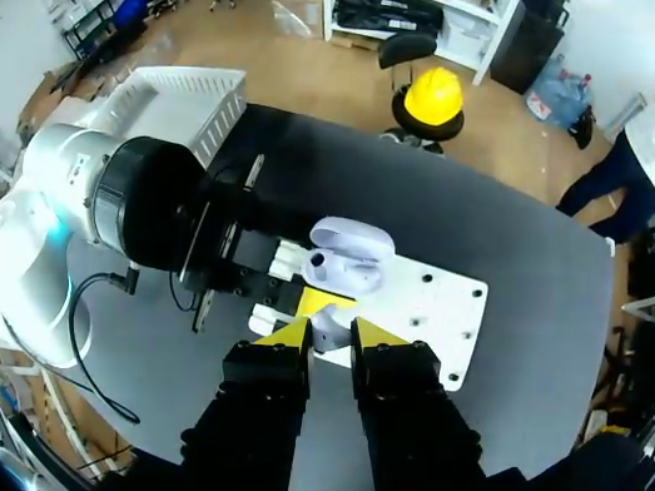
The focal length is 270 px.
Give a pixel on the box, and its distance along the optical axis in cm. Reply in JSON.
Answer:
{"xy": [187, 110], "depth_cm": 43.2}

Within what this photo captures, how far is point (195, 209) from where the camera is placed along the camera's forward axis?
0.493 feet

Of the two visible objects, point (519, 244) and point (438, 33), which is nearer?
point (519, 244)

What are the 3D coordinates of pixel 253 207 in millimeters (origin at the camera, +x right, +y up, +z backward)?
(-48, 24, -167)

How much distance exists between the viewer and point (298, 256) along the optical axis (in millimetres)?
345

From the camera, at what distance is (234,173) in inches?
15.31

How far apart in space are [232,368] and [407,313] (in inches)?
11.45

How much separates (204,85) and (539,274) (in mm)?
692

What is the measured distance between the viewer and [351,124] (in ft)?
4.279

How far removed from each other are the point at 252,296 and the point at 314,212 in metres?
0.224

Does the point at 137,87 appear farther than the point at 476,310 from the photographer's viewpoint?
Yes

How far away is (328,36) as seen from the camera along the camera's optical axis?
149.2 centimetres

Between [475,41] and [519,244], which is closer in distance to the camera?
[519,244]

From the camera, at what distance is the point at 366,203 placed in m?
0.372

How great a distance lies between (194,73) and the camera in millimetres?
376

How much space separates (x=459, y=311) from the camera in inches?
12.63

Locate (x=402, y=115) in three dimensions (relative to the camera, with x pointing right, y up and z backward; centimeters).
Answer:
(29.1, 50.5, -92.0)

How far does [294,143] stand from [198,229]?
29.1 centimetres
